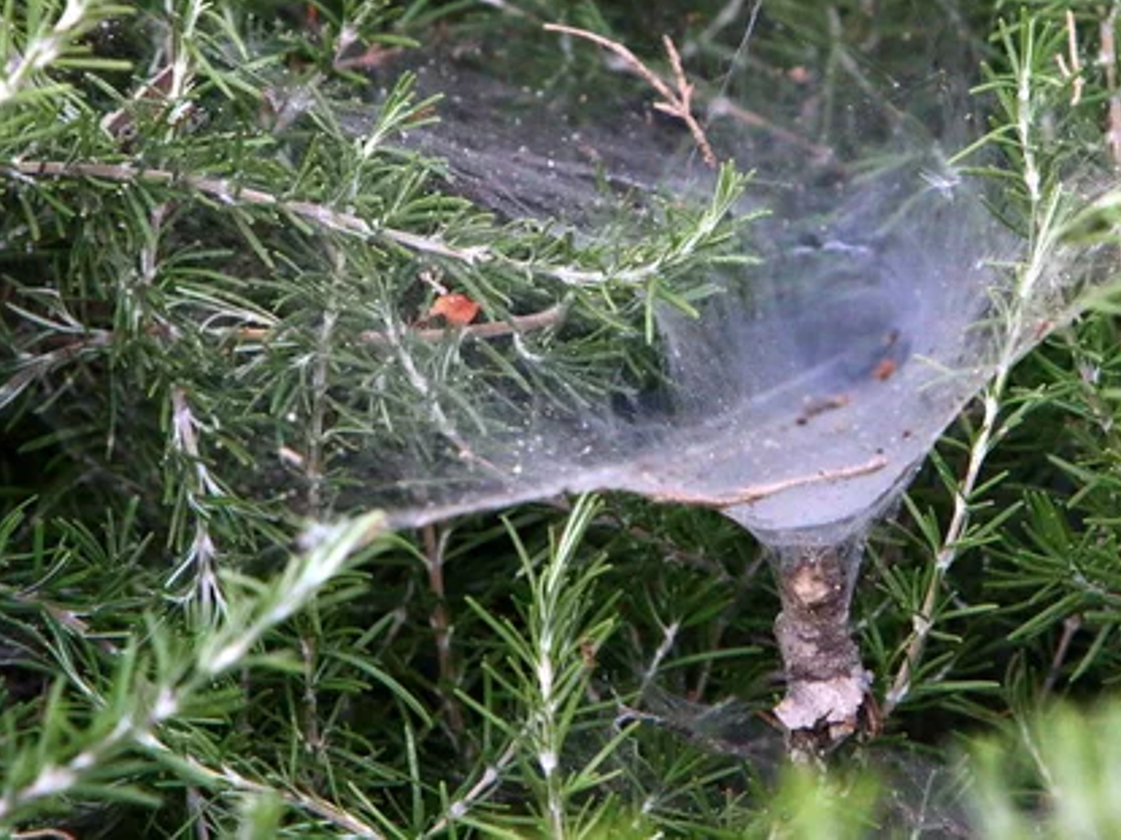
(1) How much is the distance from the bare woody stem seen at x=819, y=652 to the dead twig fragment seen at x=655, y=82, in inches?
Solution: 7.1 inches
(2) The bare woody stem seen at x=819, y=652 is how far from the camera, in inches?
Solution: 28.1 inches
(3) ok so the funnel-shaped web seen at x=773, y=341 and the thin twig seen at x=244, y=201, which one is further away from the camera in this shot
Solution: the funnel-shaped web
(4) Is the spot at pixel x=409, y=330 more in the foreground than the spot at pixel x=660, y=14? Answer yes or no.
Solution: yes
(5) What's the distance to the dead twig fragment seen at x=655, y=82 from the camera position, in inches?
Solution: 30.6 inches
(6) Find the depth of the spot at pixel x=287, y=298. Answer in inches.
Solution: 29.1 inches
(7) distance from camera to the spot at pixel x=890, y=49, in inches?
Solution: 34.6 inches
(8) So how far is the thin twig seen at x=244, y=201 from the funnel-shaped web seen at x=773, y=341, in inches?
Solution: 7.7 inches
